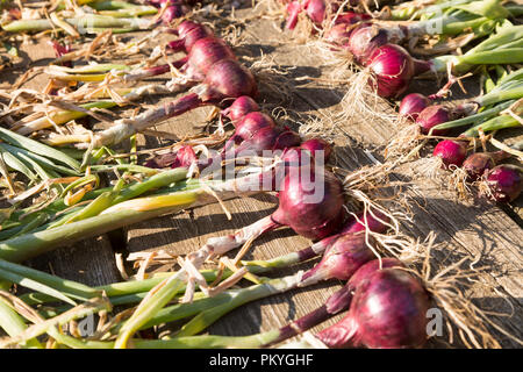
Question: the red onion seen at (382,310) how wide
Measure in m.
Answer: approximately 0.065 m

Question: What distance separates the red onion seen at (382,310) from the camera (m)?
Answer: approximately 0.554 m

